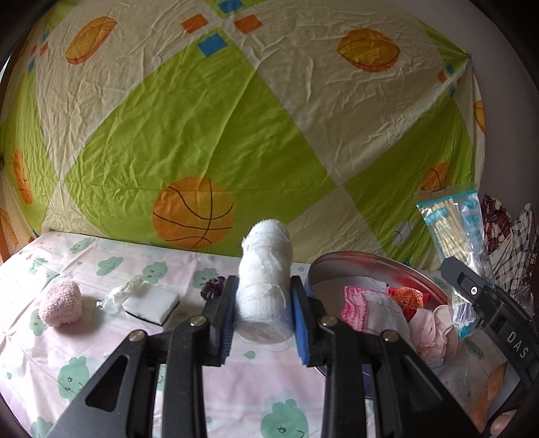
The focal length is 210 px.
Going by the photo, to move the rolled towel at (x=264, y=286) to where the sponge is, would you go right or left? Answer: left
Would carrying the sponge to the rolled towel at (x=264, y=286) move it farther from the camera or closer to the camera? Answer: closer
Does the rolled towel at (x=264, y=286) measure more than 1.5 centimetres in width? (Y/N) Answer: Y
